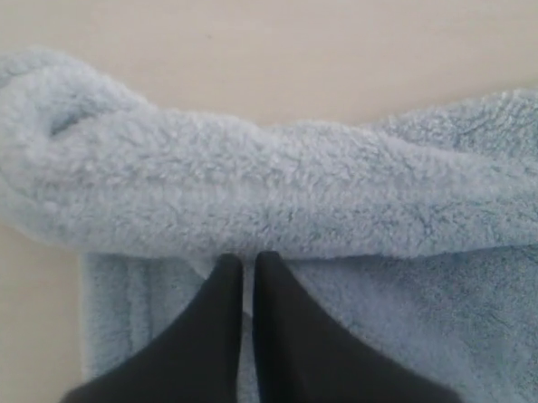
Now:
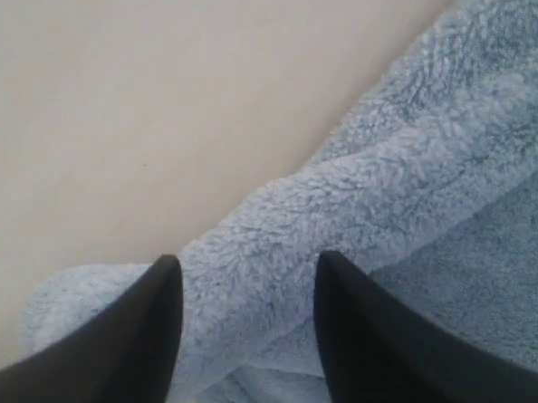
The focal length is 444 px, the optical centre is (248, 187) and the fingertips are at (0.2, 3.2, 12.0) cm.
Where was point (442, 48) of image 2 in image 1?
[512, 109]
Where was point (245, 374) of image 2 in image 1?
[167, 266]
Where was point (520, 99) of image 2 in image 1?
out of view
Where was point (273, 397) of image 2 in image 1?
[168, 301]
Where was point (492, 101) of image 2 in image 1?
[522, 173]
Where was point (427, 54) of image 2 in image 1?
[500, 106]
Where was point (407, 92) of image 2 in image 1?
[469, 122]
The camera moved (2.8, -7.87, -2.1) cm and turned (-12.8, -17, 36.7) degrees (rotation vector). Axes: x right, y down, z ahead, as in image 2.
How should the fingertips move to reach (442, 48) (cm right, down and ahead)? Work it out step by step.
In image 1: (512, 109)
Lens distortion: small
Without the rotation = (512, 109) rotated by (12.8, 17, -36.7) degrees = (589, -286)
Disparity in y = -286 - 48 = -334 px
Pixels from centre = -286 - 187 = -473 px
Depth = (focal length * move down - pixels from centre * move ahead) / disparity = (444 * (-7.87) - (-473) * (-2.1)) / (-334) = (-3494.28 - 993.3) / (-334) = -4487.58 / (-334) = 13.4 cm
Right of the camera = (x - centre x) * depth / focal length = (442 - 248) * 13.4 / 444 = 5.9 cm
Down from the camera = (y - centre y) * depth / focal length = (48 - 187) * 13.4 / 444 = -4.2 cm
Offset = (right, down, depth) - fingertips = (5.9, -4.2, 13.4) - (0.2, 3.2, 12.0) = (5.7, -7.4, 1.4) cm
Between the fingers? no
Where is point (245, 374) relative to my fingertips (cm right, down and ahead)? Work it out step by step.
In image 1: (167, 266)
Lens distortion: small
Without the rotation = (167, 266) rotated by (12.8, 17, -36.7) degrees = (323, 163)
Disparity in y = 163 - 374 = -211 px
Pixels from centre = 163 - 187 = -24 px
Depth = (focal length * move down - pixels from centre * move ahead) / disparity = (444 * (-7.87) - (-24) * (-2.1)) / (-211) = (-3494.28 - 50.4) / (-211) = -3544.68 / (-211) = 16.8 cm
Right of the camera = (x - centre x) * depth / focal length = (245 - 248) * 16.8 / 444 = -0.1 cm
Down from the camera = (y - centre y) * depth / focal length = (374 - 187) * 16.8 / 444 = 7.1 cm
Offset = (right, down, depth) - fingertips = (-0.1, 7.1, 16.8) - (0.2, 3.2, 12.0) = (-0.3, 3.9, 4.8) cm
Between the fingers? no
